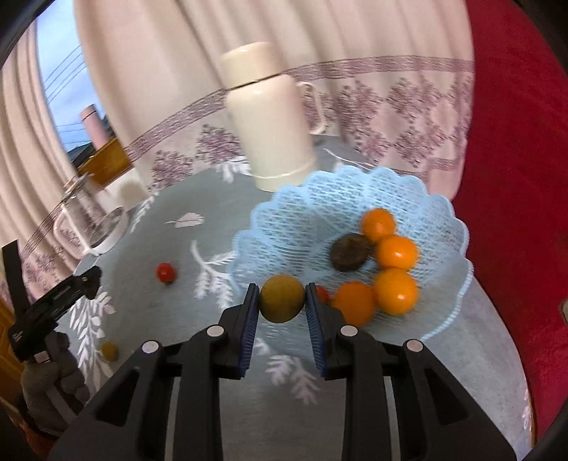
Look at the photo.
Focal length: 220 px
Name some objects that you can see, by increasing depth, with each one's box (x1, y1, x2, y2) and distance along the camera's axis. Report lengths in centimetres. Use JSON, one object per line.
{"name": "orange fruit", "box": [373, 268, 420, 315], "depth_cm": 14.6}
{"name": "orange fruit", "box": [331, 281, 375, 327], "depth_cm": 15.4}
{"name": "orange fruit", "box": [375, 235, 419, 270], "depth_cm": 17.2}
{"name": "orange fruit", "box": [360, 208, 396, 244], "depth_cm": 20.1}
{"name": "light blue plastic basket", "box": [229, 166, 473, 357], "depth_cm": 25.2}
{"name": "red tomato", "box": [155, 262, 176, 283], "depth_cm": 26.6}
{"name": "cream thermos jug", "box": [220, 42, 326, 191], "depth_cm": 27.0}

